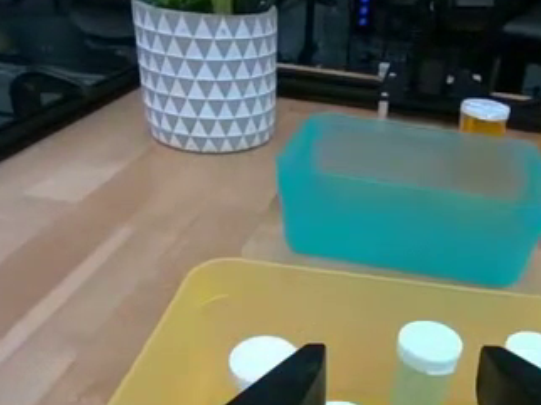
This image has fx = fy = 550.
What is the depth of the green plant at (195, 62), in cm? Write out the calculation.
Actual span ~ 12.4 cm
Opposite edges: (138, 62), (274, 62)
Span in pixels = 274 - 138 = 136 px
Depth = focal length * actual span / span in pixels = 550 * 12.4 / 136 = 50.1 cm
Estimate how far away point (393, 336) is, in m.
0.269
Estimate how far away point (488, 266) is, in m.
0.377
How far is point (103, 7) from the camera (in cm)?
211.3
